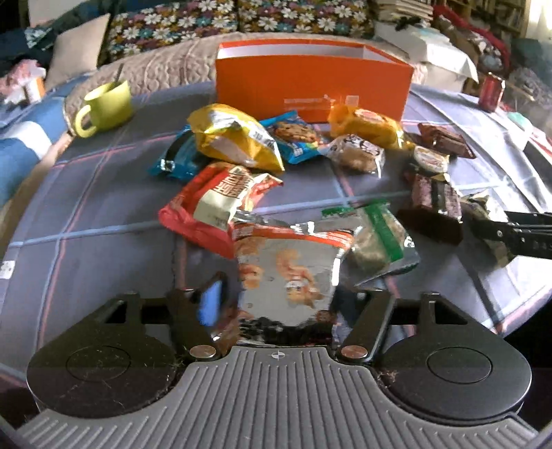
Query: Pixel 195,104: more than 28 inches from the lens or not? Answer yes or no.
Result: no
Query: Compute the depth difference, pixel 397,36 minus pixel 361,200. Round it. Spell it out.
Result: twenty-eight inches
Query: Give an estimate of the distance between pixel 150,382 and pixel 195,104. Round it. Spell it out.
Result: eighteen inches
